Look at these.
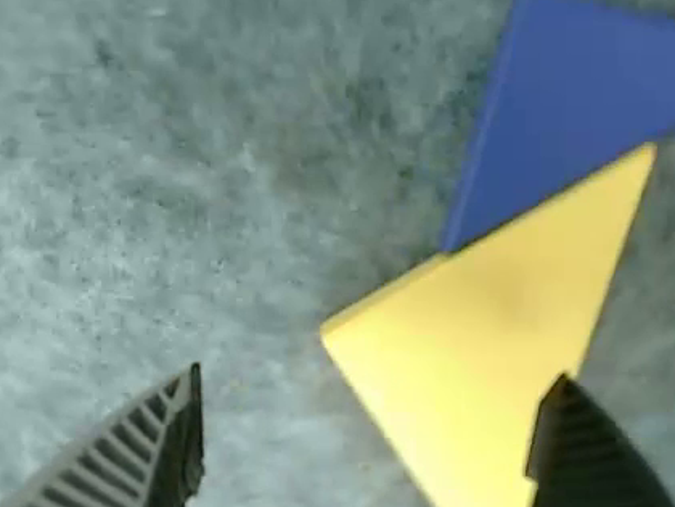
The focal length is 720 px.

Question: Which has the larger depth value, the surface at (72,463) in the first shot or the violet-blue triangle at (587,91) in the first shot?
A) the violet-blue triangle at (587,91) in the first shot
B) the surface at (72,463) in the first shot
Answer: A

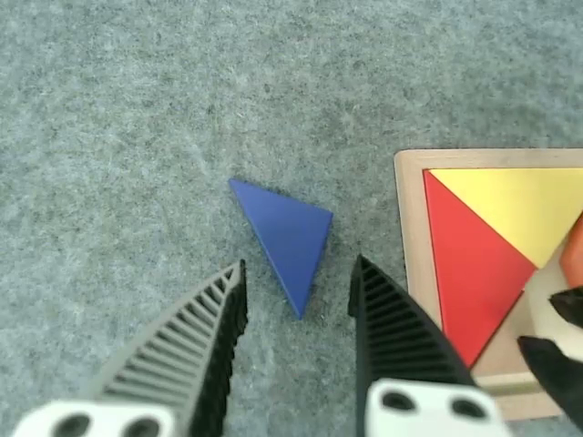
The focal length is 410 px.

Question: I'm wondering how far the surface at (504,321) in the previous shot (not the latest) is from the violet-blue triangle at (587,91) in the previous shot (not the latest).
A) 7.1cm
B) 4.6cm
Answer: B

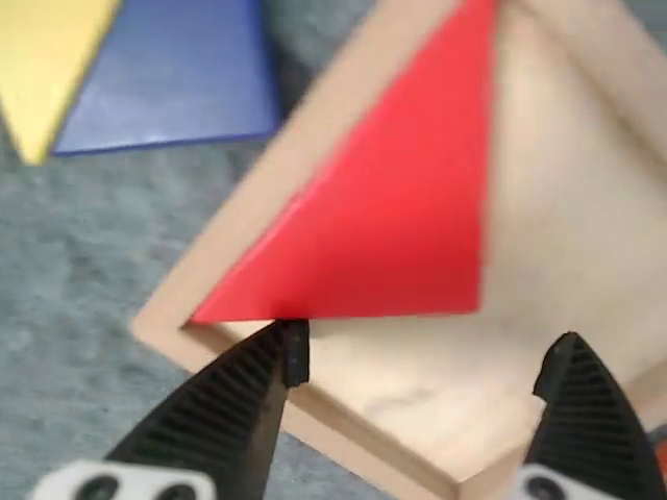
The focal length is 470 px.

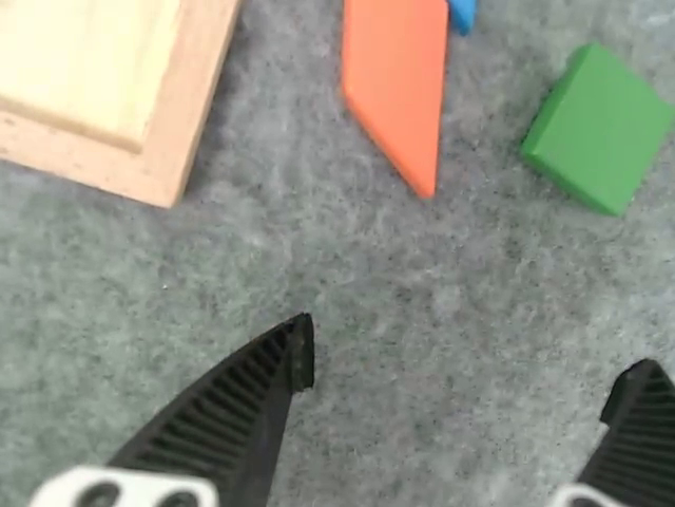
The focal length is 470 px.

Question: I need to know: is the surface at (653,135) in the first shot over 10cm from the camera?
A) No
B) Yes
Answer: B

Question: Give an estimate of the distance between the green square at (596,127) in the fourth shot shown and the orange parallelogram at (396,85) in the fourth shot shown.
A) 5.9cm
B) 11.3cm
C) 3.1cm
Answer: A

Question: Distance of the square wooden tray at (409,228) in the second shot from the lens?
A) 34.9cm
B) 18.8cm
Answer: B

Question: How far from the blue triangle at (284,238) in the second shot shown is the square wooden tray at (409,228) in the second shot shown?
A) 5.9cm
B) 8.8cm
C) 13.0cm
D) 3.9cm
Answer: A

